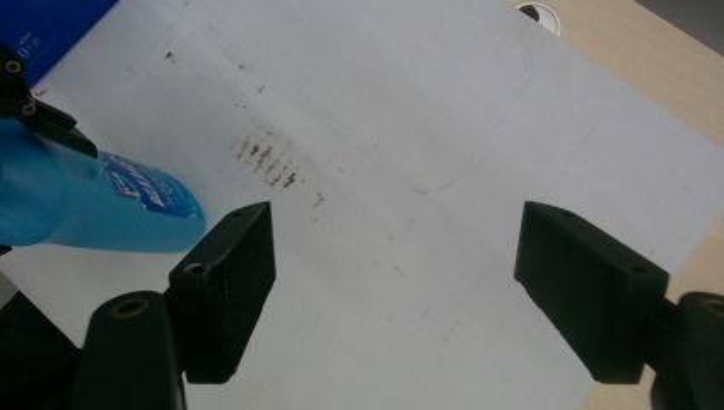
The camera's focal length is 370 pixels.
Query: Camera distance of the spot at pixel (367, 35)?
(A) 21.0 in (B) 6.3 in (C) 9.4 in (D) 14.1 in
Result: (D)
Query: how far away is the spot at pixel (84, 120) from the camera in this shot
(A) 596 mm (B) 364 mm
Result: (B)
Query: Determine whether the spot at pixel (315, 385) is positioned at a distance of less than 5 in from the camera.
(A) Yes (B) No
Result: (B)
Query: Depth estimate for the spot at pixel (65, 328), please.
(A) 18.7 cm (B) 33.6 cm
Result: (B)
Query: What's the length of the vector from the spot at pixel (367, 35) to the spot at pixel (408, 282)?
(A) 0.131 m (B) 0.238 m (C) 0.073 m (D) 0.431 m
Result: (B)
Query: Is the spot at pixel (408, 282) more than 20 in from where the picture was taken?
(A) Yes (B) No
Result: (B)
